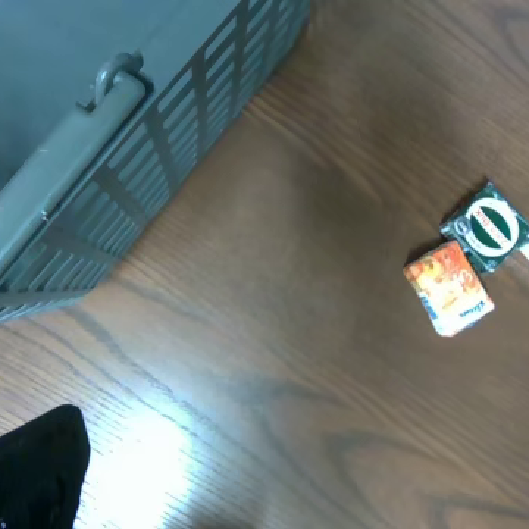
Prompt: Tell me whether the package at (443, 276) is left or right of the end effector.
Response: Pretty sure it's right.

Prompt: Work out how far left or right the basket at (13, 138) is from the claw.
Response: About 26.3 cm left, I think.

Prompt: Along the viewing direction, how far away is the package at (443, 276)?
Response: Its depth is about 42.9 cm.

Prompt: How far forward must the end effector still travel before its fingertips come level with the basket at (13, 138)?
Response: It's 34.9 cm.

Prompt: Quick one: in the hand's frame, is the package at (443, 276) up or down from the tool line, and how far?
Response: Shift 12.6 cm down.

